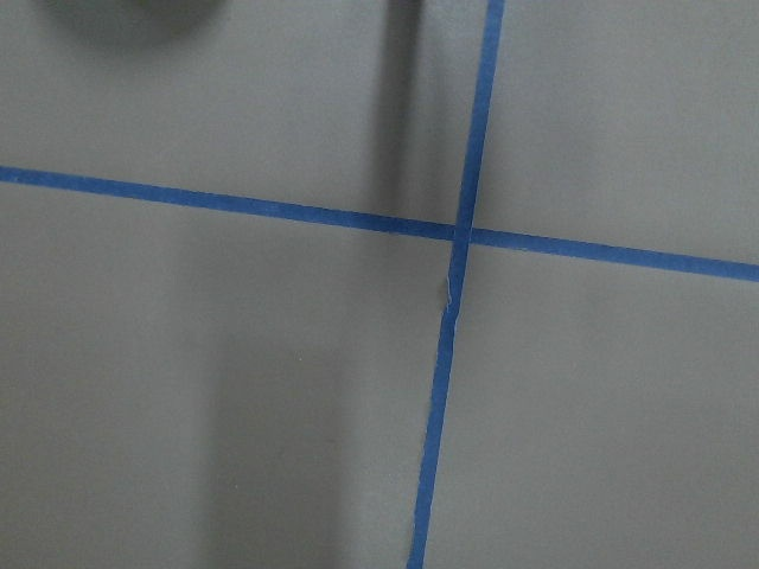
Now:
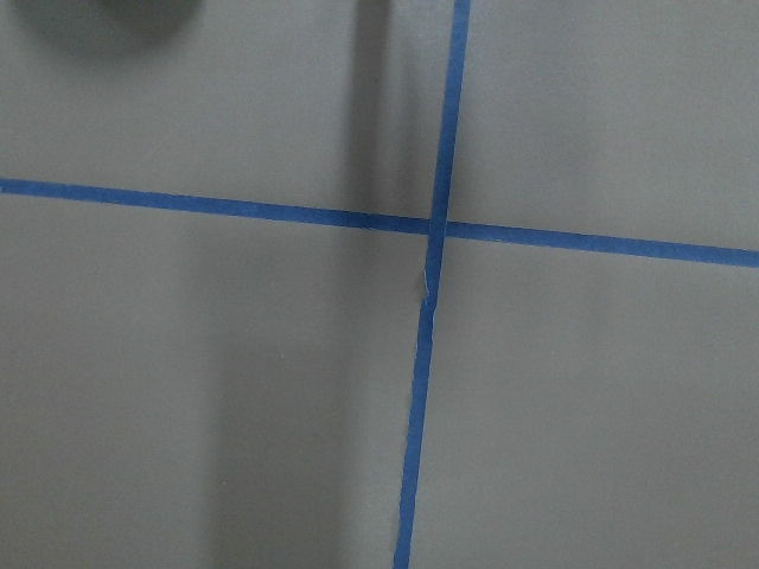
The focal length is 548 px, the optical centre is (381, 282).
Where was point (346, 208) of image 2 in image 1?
[370, 210]
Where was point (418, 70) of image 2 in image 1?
[448, 72]
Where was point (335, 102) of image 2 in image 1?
[362, 102]
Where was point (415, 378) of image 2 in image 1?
[434, 386]
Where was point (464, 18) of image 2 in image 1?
[497, 21]
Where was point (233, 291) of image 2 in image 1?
[251, 291]
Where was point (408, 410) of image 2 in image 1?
[426, 419]
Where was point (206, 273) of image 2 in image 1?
[225, 272]
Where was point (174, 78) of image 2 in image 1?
[198, 72]
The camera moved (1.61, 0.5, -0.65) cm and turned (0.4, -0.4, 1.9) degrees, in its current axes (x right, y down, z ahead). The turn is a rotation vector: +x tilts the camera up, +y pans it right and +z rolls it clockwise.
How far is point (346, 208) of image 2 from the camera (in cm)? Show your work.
Match in image 1: (370, 210)
Lens distortion: small
Without the rotation = (370, 210) rotated by (-0.4, 0.4, -1.9) degrees = (372, 214)
Shift in x = 372 - 346 = 26 px
Pixels from centre = 372 - 381 = -9 px
Depth = (focal length * move right - pixels from centre * move ahead) / shift = (548 * 1.61 - (-9) * (-0.65)) / 26 = (882.28 - 5.85) / 26 = 876.43 / 26 = 33.7 cm
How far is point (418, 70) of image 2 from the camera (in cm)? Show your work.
Match in image 1: (448, 72)
Lens distortion: small
Without the rotation = (448, 72) rotated by (-0.4, 0.4, -1.9) degrees = (445, 74)
Shift in x = 445 - 418 = 27 px
Pixels from centre = 445 - 381 = 64 px
Depth = (focal length * move right - pixels from centre * move ahead) / shift = (548 * 1.61 - 64 * (-0.65)) / 27 = (882.28 - (-41.6)) / 27 = 923.88 / 27 = 34.2 cm
